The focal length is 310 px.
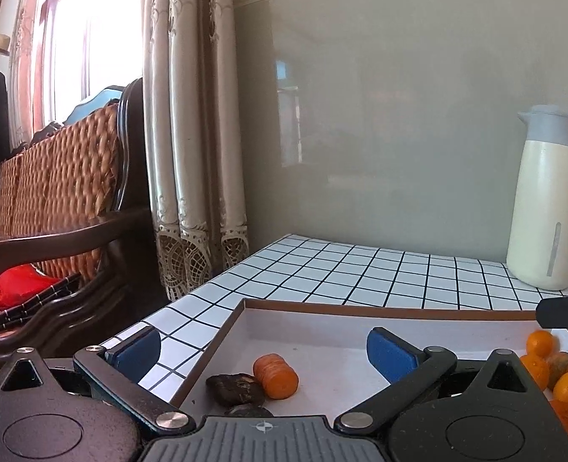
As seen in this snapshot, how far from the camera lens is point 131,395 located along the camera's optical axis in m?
0.064

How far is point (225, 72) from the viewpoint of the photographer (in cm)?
55.7

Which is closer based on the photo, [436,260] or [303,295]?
[303,295]

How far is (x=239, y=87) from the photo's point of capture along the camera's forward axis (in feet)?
2.094

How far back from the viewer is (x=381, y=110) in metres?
0.523

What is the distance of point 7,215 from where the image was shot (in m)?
1.151

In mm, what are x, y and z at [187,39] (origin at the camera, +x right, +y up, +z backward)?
(-181, 380, -514)

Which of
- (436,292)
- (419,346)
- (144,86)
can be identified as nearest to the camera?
(419,346)

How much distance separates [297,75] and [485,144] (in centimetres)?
37.8

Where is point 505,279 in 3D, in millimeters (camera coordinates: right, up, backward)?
(348, -68, -397)

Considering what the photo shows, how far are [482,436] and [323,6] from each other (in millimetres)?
682

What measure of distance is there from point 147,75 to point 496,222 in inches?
28.97

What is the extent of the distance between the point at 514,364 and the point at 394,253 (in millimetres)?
464

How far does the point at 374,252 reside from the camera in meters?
0.532

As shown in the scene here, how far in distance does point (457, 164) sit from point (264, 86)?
0.410 metres

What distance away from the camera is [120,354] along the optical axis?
9.1 cm

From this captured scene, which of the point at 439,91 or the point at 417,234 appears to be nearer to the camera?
the point at 439,91

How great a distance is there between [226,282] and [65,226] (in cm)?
64.4

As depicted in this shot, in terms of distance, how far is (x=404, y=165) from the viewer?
527 millimetres

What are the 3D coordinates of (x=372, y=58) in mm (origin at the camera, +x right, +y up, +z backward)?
(167, 320, -504)

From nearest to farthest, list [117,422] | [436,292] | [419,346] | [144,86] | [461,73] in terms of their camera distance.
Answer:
[117,422], [419,346], [436,292], [461,73], [144,86]

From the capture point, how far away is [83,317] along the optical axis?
0.552m

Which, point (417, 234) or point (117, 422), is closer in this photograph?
point (117, 422)
